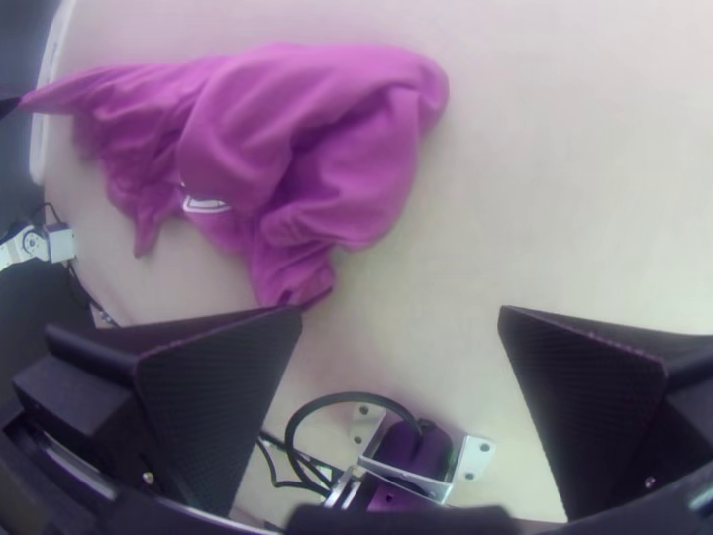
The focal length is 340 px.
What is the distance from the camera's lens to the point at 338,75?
0.498ft

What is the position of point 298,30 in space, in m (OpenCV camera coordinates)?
(-0.049, -0.170, 0.203)

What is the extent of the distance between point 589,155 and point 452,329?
0.453 ft

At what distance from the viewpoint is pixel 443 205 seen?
195 millimetres

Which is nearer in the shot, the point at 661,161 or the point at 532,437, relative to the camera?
the point at 661,161

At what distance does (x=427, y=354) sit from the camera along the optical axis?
0.23 meters

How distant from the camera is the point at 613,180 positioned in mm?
148

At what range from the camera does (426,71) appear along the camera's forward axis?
158 mm

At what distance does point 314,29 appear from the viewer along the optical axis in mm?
198

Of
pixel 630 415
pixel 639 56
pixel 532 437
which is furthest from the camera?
pixel 532 437

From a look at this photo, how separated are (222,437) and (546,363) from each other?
0.08 m

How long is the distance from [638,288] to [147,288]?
1.566ft

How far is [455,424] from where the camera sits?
0.23 meters

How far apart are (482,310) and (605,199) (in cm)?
10.2

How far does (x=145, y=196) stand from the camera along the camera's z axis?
293 millimetres

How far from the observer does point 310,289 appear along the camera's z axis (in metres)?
0.22

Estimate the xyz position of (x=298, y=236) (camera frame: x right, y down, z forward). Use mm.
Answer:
(-32, -17, 187)

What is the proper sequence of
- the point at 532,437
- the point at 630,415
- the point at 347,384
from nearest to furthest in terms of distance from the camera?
the point at 630,415 → the point at 532,437 → the point at 347,384

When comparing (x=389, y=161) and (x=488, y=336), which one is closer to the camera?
(x=389, y=161)

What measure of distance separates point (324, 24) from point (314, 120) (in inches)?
3.83

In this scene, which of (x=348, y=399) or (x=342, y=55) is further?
(x=348, y=399)

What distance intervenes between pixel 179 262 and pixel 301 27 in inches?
9.71

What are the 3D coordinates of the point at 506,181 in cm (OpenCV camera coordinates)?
(8.5, -4.8, 17.6)
